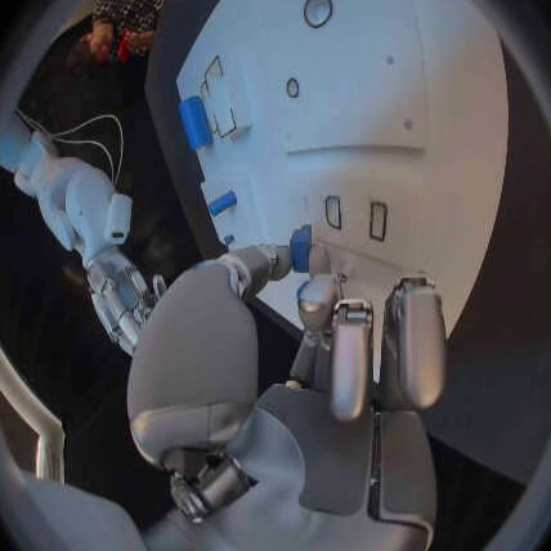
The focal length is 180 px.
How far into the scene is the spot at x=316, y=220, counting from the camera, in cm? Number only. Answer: 15
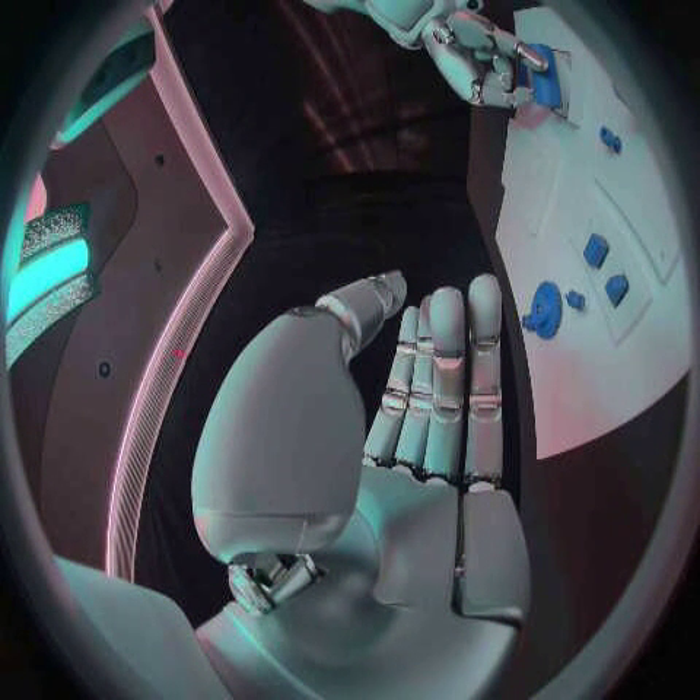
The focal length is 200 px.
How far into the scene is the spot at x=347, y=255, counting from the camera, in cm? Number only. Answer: 103
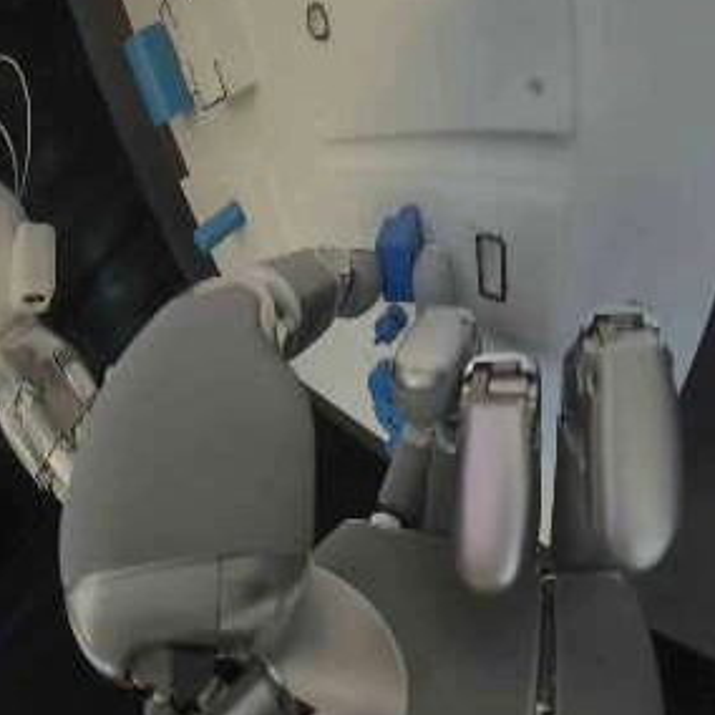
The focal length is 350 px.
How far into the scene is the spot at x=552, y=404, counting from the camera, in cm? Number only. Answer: 14
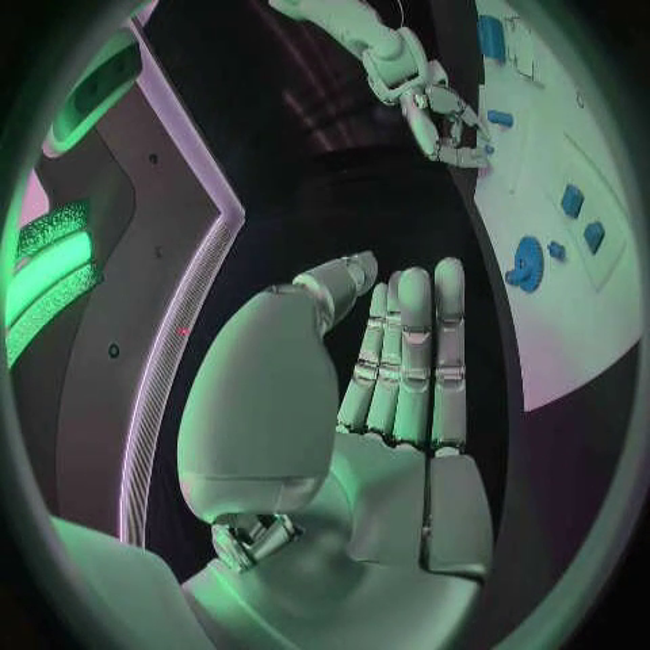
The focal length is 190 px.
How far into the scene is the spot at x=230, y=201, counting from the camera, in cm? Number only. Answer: 149
